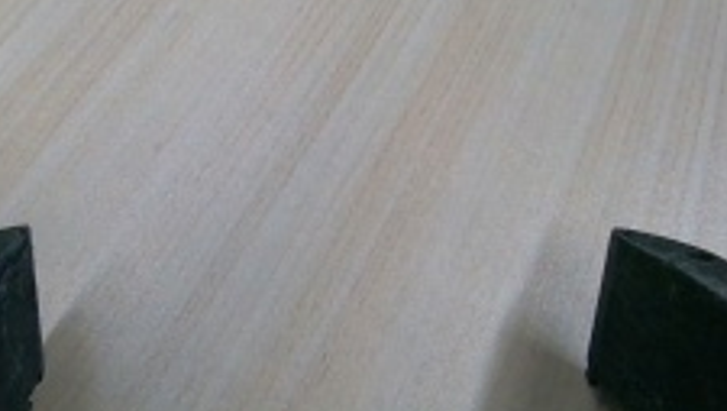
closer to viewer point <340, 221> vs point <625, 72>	Point <340, 221>.
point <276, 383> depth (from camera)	10 centimetres.
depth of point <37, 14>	13 centimetres.
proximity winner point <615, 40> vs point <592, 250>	Point <592, 250>.
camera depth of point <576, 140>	13 centimetres.
